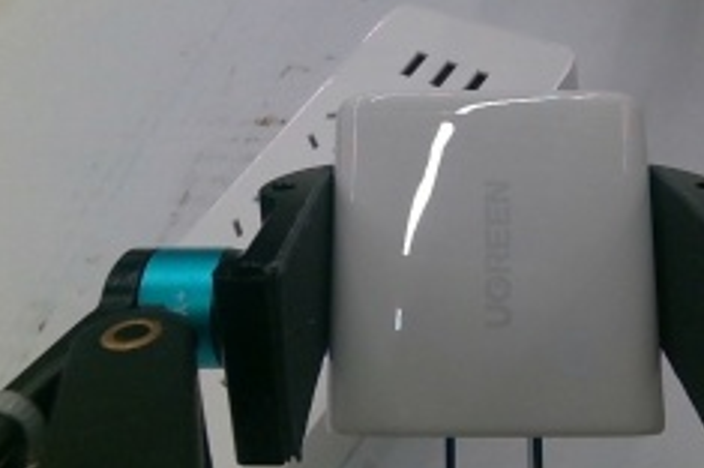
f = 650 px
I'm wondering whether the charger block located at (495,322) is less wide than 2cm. no
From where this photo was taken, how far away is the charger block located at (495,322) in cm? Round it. 8
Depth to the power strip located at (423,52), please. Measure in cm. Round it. 25
